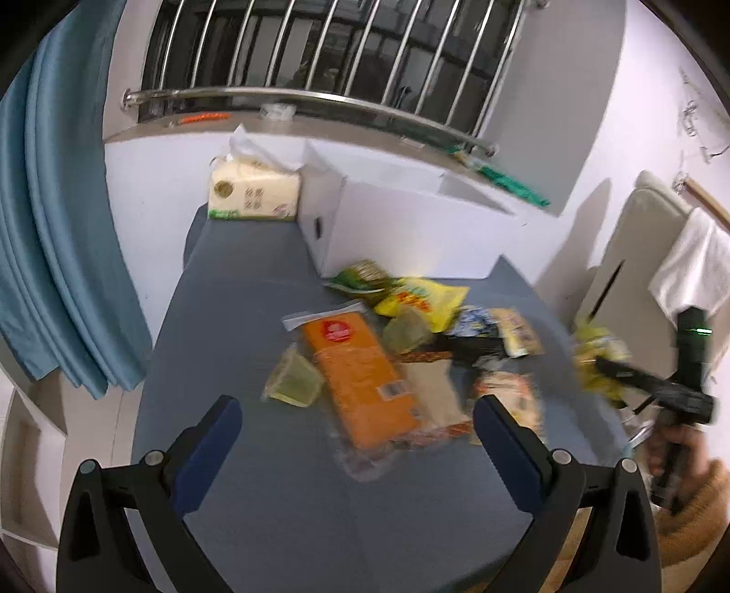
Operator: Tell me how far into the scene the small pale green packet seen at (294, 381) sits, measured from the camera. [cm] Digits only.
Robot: 18.2
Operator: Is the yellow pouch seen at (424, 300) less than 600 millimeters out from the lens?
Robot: Yes
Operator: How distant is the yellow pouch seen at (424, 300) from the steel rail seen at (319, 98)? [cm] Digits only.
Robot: 78.9
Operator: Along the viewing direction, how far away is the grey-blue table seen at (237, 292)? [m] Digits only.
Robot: 0.265
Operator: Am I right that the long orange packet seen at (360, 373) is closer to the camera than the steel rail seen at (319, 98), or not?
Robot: Yes
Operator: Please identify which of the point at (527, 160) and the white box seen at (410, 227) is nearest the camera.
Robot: white box seen at (410, 227)
